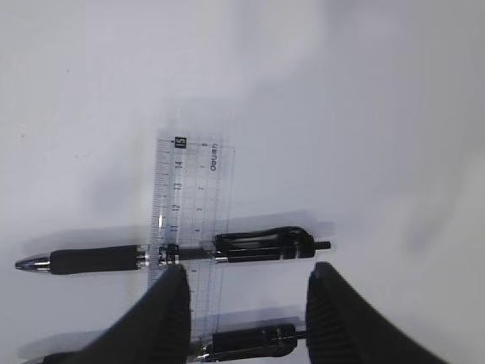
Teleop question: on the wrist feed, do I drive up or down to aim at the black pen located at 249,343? In the picture, down.
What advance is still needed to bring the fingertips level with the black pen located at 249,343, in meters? About 0.059 m, forward only.
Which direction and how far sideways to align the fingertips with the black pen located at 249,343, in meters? Roughly 0.002 m right for the black pen located at 249,343.
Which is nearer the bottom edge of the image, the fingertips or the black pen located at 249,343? The black pen located at 249,343 is nearer the bottom of the image than the fingertips.
